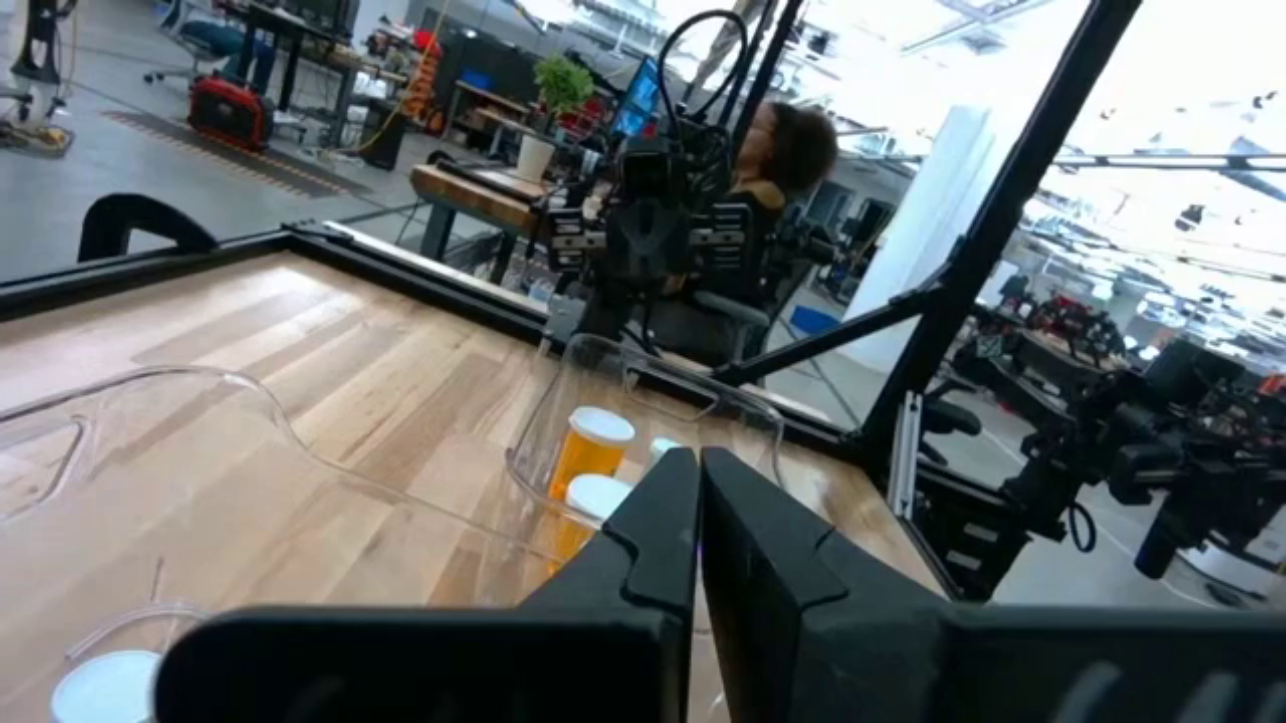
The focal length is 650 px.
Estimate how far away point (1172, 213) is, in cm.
412.3
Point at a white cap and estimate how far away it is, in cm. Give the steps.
Location: (599, 424)
Endpoints: (572, 412), (630, 441)
Apparent size = sqrt((630 - 572)^2 + (441 - 412)^2) = 65 px
True size: about 4.5 cm
Depth = focal length * true size / apparent size = 650 * 4.5 / 65 = 45.0 cm
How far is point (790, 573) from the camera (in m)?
0.065
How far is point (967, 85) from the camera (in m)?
4.507
